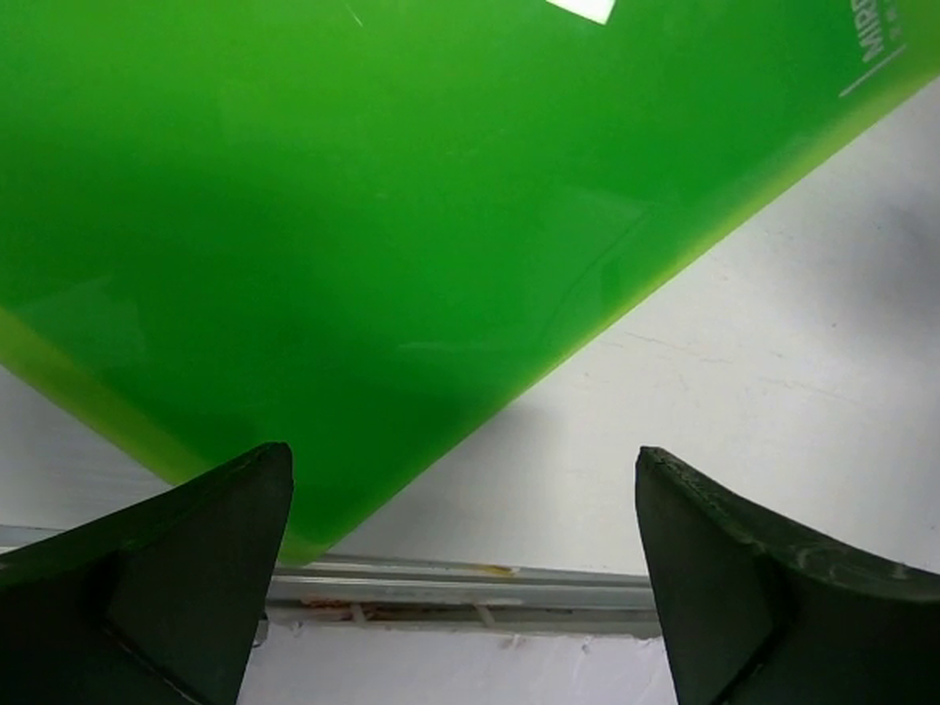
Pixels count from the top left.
Operator: Would you say the green board at 383,208 is left or right of the gripper?
1) right
2) left
Robot: 2)
